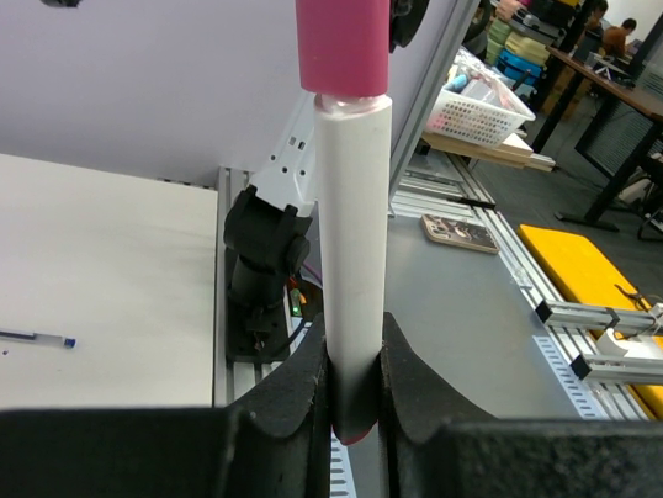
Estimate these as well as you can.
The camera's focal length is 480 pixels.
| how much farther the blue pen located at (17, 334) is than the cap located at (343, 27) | 40.4 cm |
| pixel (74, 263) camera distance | 57.0 cm |
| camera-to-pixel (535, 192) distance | 357.2 cm |
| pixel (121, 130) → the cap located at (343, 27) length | 77.5 cm |
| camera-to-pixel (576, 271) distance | 187.8 cm |
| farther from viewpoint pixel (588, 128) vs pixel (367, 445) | pixel (588, 128) |
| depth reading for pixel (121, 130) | 75.9 cm |
